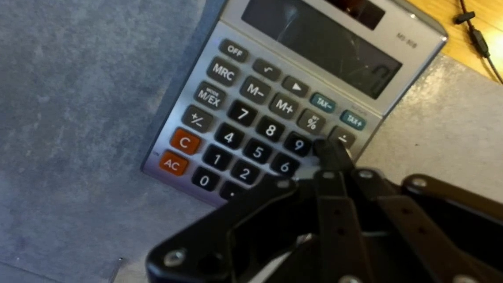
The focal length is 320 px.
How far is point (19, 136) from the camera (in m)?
0.18
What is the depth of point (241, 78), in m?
0.17
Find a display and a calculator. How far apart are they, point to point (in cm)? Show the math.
Display: pixel (290, 21), depth ≈ 16.2 cm
Calculator: pixel (321, 45), depth ≈ 16.6 cm
Gap across the image ≈ 2.0 cm
Depth gap = 16.6 - 16.2 = 0.4 cm
Straight-line distance = sqrt(gap across the image^2 + depth gap^2) = sqrt(2.0^2 + 0.4^2) = 2.0 cm
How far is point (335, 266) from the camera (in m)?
0.07
